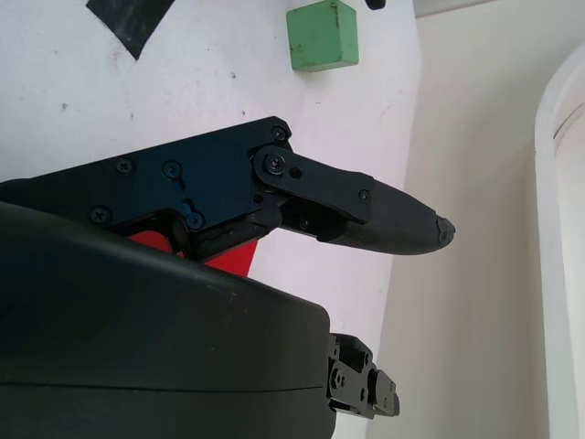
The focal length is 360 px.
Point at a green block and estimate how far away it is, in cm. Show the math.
Position in the image: (320, 35)
Endpoints: (289, 39), (356, 31)
Size in the image = sqrt((356 - 289)^2 + (39 - 31)^2) = 67 px
Physical size ≈ 6.1 cm
Depth = focal length * physical size / size in the image = 360 * 6.1 / 67 = 32.8 cm
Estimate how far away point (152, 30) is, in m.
0.19
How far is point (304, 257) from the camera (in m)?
0.36
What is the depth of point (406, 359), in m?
0.80
